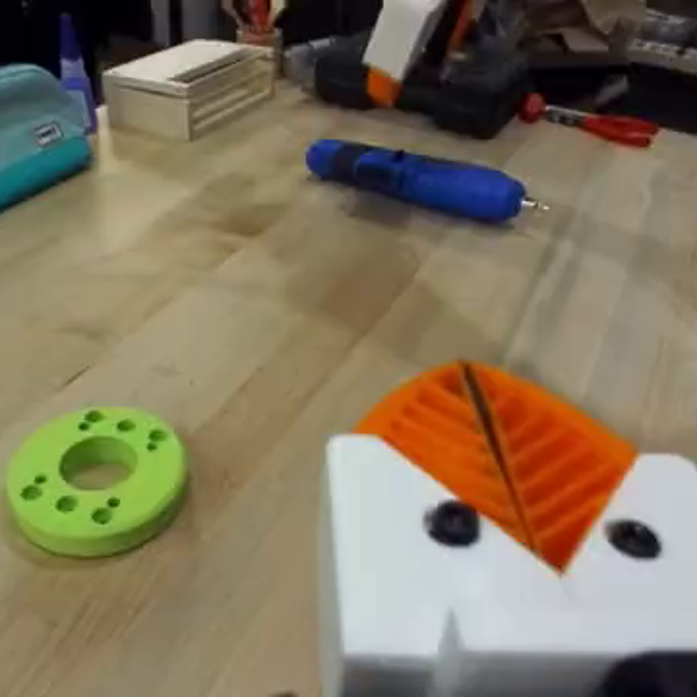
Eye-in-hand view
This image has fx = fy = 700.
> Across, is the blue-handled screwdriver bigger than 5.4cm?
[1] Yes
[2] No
2
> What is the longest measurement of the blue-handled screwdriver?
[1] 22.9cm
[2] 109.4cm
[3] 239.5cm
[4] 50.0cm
1
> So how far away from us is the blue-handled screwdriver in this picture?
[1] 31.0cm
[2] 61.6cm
2
